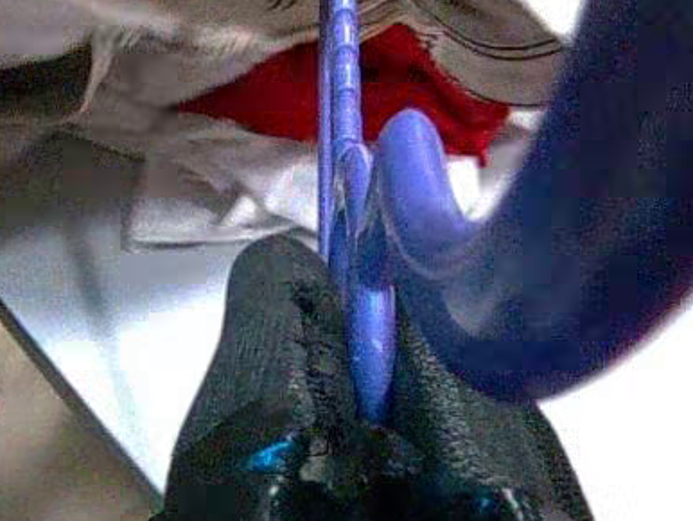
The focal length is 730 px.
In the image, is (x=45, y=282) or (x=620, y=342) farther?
(x=45, y=282)

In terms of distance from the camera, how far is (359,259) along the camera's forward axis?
0.079m

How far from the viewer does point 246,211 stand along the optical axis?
0.275 metres

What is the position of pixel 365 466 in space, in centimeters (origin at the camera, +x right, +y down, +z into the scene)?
(0.1, 1.8, 6.3)

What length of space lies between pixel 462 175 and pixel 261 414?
273 millimetres

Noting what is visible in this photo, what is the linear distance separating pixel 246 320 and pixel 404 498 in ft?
0.076

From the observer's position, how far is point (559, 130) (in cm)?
5.4

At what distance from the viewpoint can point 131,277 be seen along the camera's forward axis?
0.266 m

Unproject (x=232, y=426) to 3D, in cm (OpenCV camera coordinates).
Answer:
(-1.0, 1.4, 6.3)

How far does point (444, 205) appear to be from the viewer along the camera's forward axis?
0.063 m

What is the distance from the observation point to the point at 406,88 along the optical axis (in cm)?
29.8

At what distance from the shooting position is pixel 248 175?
280mm

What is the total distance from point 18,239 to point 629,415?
22.9cm

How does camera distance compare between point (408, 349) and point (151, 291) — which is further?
point (151, 291)

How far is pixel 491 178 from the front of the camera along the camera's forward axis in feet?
1.087

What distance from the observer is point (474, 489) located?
0.195 ft

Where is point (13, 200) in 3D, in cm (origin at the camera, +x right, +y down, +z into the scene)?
(-14.0, -2.5, 29.3)

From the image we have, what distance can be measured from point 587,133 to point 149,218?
245 mm

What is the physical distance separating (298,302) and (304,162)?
0.717 feet

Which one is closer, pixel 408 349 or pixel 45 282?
pixel 408 349

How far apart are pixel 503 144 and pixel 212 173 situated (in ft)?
0.470
